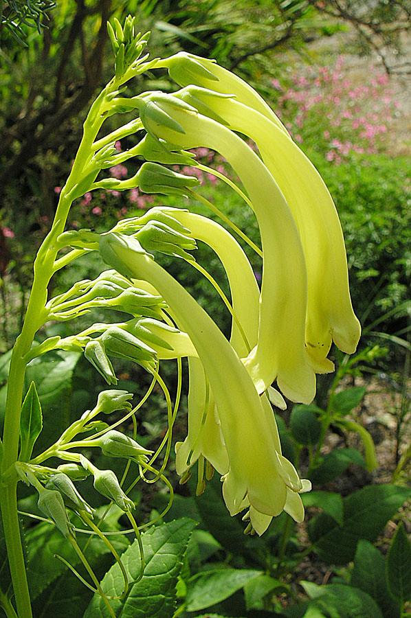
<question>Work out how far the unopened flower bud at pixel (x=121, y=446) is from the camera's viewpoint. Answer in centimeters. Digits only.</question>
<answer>24.6</answer>
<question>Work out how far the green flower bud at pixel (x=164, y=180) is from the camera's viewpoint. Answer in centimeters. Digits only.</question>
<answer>23.1</answer>
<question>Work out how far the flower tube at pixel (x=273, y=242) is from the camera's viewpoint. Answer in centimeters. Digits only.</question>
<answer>23.2</answer>
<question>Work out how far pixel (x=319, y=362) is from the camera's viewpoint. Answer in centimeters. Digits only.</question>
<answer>24.3</answer>
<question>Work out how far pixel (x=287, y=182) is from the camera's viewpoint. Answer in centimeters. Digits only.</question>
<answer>24.1</answer>
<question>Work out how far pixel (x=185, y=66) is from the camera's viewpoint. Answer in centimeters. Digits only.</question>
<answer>23.5</answer>
